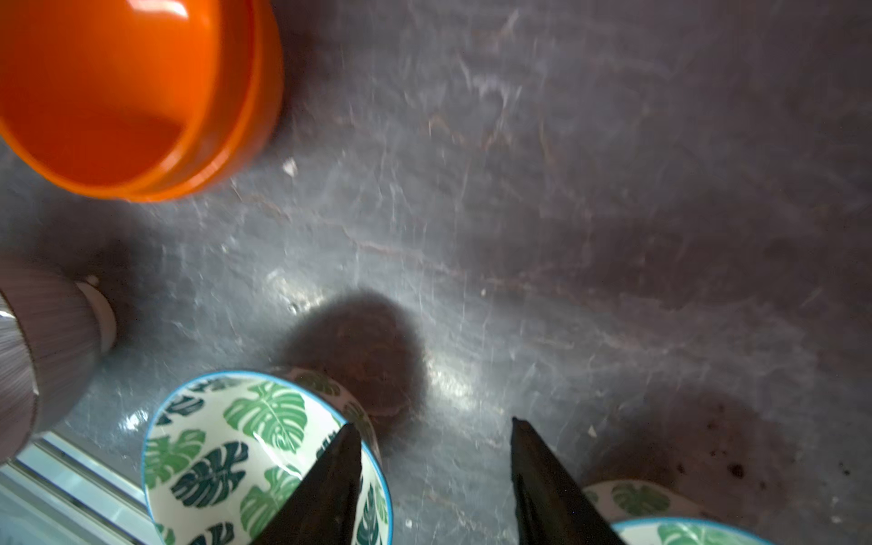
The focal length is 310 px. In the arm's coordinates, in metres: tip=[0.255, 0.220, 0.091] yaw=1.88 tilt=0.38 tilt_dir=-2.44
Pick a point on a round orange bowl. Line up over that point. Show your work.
Round orange bowl: pixel (141, 87)
Going straight down, the gripper lands at: (453, 347)
Gap right in the image ≈ -0.152 m
Gap up in the image ≈ 0.125 m
Image right, in the arm's axes = (cos(yaw), sin(yaw)) = (cos(1.88), sin(1.88)) = (-0.304, 0.953)
Image up, in the arm's axes = (-sin(yaw), cos(yaw)) = (-0.953, -0.304)
Move = gap right · image right + gap up · image up = -0.152 · (-0.304, 0.953) + 0.125 · (-0.953, -0.304) = (-0.073, -0.183) m
New position = tip + move = (0.255, 0.220) + (-0.073, -0.183) = (0.182, 0.037) m
Distance to move = √((-0.073)² + (-0.183)²) = 0.197 m
Lined up already (within 0.02 m)? 0.197 ≥ 0.02, so no
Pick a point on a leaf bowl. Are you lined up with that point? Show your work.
Leaf bowl: pixel (240, 430)
Going straight down, the gripper lands at: (453, 347)
Gap right in the image ≈ -0.120 m
Gap up in the image ≈ -0.046 m
Image right, in the arm's axes = (cos(yaw), sin(yaw)) = (cos(1.88), sin(1.88)) = (-0.304, 0.953)
Image up, in the arm's axes = (-sin(yaw), cos(yaw)) = (-0.953, -0.304)
Move = gap right · image right + gap up · image up = -0.120 · (-0.304, 0.953) + (-0.046) · (-0.953, -0.304) = (0.080, -0.100) m
New position = tip + move = (0.255, 0.220) + (0.080, -0.100) = (0.335, 0.120) m
Distance to move = √(0.080² + (-0.100)²) = 0.128 m
Lined up (within 0.02 m)? 0.128 ≥ 0.02, so no
